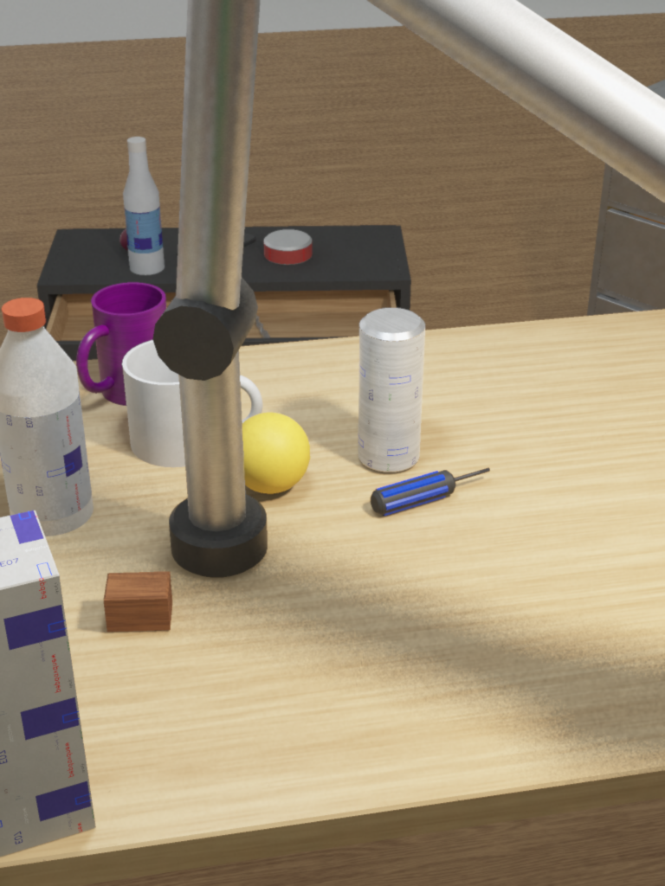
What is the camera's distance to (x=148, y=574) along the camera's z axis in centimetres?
93.0

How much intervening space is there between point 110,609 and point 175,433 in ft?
0.706

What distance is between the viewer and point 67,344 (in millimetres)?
2065

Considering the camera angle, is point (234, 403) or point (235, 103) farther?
point (234, 403)

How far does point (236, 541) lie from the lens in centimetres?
96.1

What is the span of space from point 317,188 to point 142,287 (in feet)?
9.002

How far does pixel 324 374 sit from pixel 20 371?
36.4 cm

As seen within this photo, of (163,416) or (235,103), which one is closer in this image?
(235,103)

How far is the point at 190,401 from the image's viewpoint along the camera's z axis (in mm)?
911

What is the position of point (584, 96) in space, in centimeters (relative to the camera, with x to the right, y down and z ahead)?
(13.2, -18.2, 67.7)

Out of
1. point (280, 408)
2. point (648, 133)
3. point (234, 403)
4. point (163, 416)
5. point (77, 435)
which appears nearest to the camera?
point (648, 133)

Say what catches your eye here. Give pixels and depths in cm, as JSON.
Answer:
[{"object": "screwdriver", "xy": [416, 491], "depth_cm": 104.2}, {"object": "ball", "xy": [274, 452], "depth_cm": 102.8}]

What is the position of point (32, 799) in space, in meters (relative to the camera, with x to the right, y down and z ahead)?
(-0.173, 0.205, 0.744)

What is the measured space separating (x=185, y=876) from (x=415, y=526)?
3.074 feet

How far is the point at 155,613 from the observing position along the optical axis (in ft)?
3.004

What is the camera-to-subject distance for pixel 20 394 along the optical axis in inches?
37.43

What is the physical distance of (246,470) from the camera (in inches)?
40.81

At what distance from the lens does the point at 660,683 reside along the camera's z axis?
88.1 centimetres
